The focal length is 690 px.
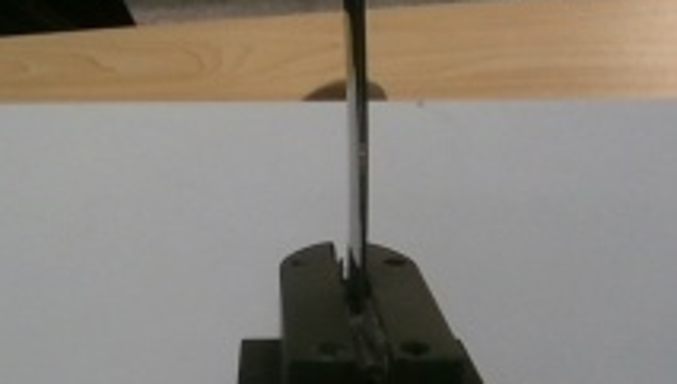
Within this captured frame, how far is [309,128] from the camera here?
32.0 cm

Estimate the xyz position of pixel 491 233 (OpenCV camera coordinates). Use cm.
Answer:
(5.4, 1.5, 25.3)

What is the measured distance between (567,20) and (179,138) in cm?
19.6

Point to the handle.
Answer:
(351, 74)

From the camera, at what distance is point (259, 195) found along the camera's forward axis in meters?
0.299

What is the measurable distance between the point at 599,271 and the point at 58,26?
1.502 metres

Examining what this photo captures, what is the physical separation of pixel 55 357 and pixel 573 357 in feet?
0.640

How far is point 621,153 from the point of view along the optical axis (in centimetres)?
26.2

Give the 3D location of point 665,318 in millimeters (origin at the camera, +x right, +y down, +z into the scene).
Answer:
(99, 39, 214)

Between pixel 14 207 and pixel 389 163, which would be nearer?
pixel 389 163

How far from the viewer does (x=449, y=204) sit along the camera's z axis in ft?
0.875

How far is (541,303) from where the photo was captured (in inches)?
9.00

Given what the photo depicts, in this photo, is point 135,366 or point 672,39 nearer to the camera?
point 135,366

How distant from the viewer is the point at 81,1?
1.439 meters

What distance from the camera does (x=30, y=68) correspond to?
48.5cm

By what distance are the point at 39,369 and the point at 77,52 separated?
28.0 cm

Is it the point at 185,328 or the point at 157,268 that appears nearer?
the point at 185,328

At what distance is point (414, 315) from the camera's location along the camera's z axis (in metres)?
0.089
